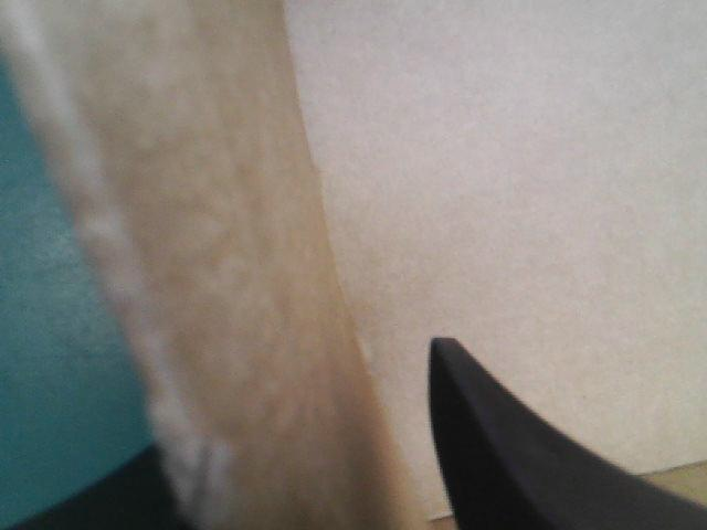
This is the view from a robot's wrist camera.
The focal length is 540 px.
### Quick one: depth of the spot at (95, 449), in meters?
0.159 m

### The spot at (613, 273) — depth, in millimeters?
147 mm

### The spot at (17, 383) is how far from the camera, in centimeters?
15.0 cm

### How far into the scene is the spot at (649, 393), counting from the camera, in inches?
6.3 in

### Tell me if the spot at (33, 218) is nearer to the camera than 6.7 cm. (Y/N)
N

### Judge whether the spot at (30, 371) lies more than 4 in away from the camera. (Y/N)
Y

